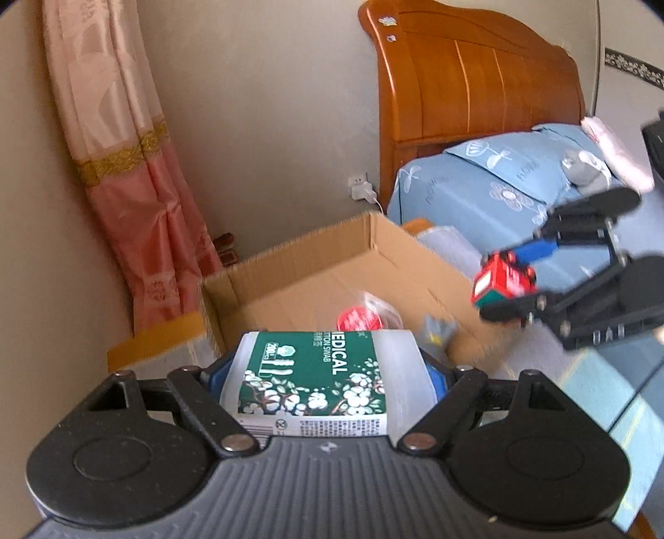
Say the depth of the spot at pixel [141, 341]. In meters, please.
0.359
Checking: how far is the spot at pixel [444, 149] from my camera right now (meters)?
1.026
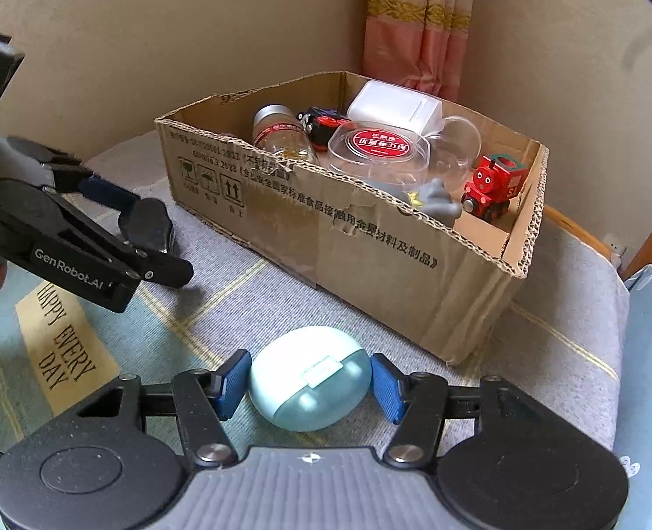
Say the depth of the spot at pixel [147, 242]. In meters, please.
0.187
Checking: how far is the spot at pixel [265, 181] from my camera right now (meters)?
0.170
